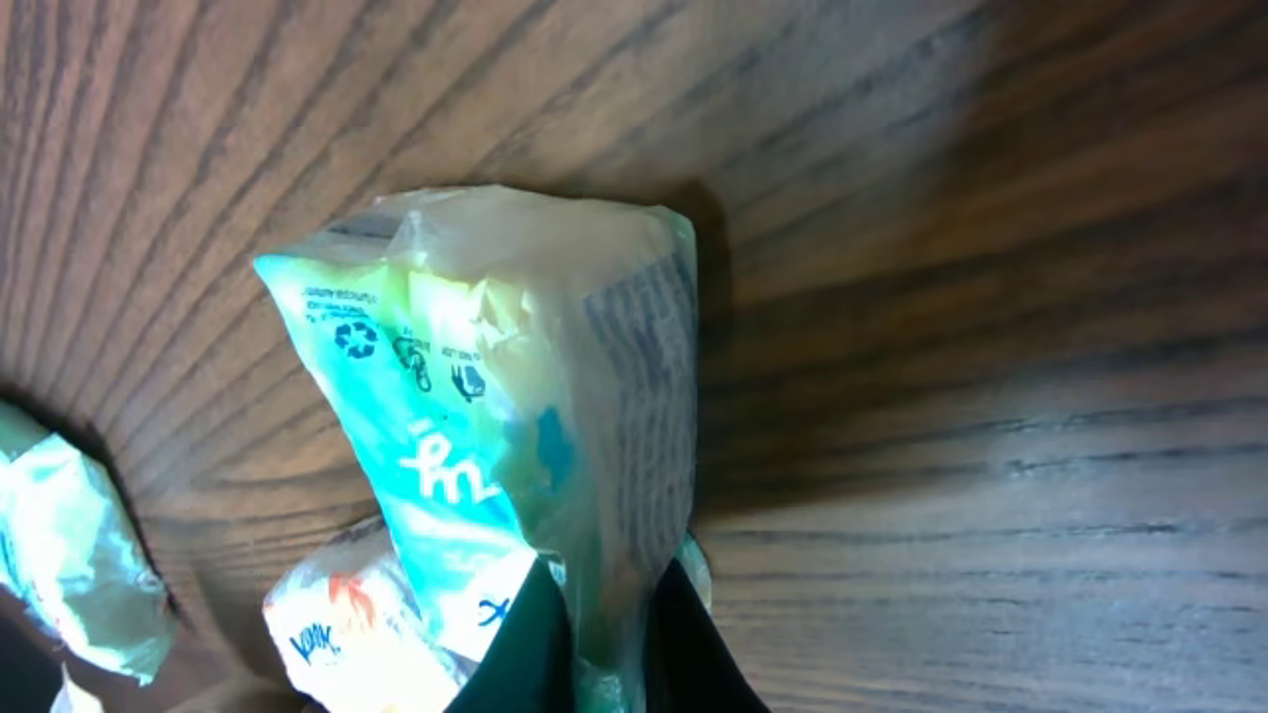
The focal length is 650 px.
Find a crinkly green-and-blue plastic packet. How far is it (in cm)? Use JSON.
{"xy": [486, 305], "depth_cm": 6.3}
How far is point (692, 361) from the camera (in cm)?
8.1
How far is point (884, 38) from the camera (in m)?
0.059
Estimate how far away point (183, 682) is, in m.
0.322
